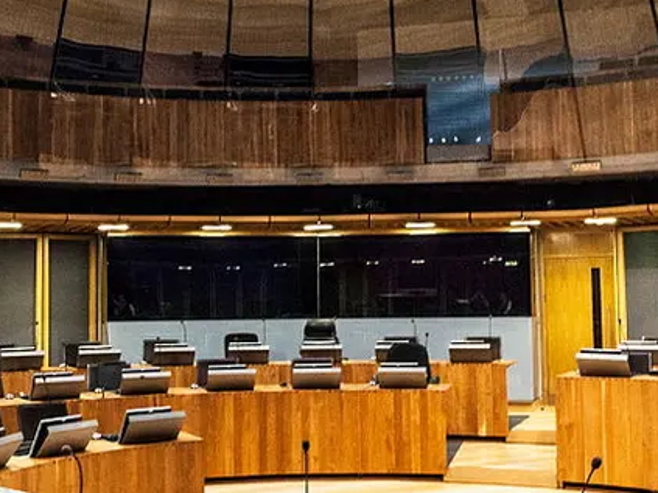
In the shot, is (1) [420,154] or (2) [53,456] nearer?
(2) [53,456]

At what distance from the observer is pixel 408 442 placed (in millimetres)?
8853

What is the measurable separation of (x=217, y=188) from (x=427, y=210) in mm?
2426

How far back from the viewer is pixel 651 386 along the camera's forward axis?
25.8 ft

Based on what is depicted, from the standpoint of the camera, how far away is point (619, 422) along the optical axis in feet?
26.4

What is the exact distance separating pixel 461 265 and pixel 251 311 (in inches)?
115

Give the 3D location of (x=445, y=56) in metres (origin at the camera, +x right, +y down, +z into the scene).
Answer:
(1.41, -2.30, 11.54)

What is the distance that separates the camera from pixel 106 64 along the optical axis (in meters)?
11.1

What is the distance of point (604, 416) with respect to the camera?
812cm

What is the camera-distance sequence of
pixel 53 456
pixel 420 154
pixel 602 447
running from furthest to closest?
pixel 420 154 > pixel 602 447 > pixel 53 456

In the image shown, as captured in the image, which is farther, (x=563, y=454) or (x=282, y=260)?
(x=282, y=260)

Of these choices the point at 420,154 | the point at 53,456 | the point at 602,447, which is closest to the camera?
the point at 53,456

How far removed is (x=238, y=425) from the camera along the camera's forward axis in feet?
28.9

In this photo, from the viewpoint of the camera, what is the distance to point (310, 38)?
38.8ft

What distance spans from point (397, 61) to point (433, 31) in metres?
0.58

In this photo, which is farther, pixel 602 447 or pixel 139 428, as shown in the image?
pixel 602 447

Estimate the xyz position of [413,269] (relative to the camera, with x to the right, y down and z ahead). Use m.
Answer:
(1.13, 0.31, 12.98)

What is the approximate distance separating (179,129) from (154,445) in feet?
17.3

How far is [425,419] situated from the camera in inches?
348

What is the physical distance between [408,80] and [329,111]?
1.12 meters

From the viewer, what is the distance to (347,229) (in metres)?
12.3

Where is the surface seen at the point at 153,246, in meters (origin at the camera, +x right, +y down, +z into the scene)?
(-2.37, 0.00, 12.67)

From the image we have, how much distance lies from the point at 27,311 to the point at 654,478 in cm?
796
